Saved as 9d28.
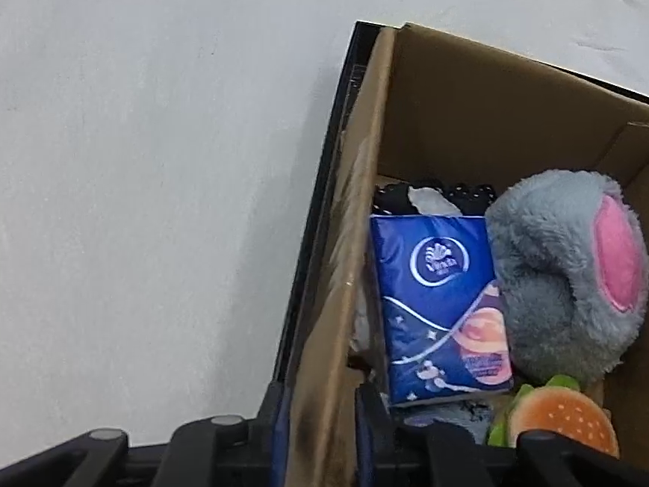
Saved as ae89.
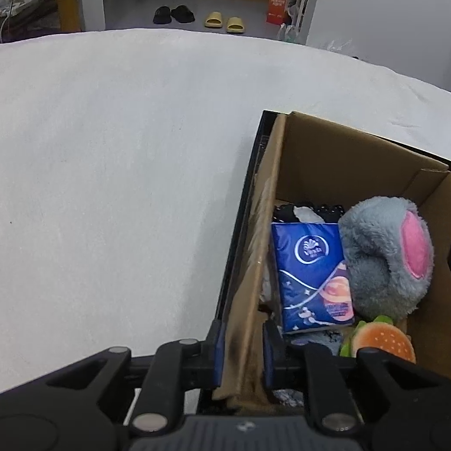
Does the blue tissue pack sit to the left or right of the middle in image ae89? right
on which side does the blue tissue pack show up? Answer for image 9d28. right
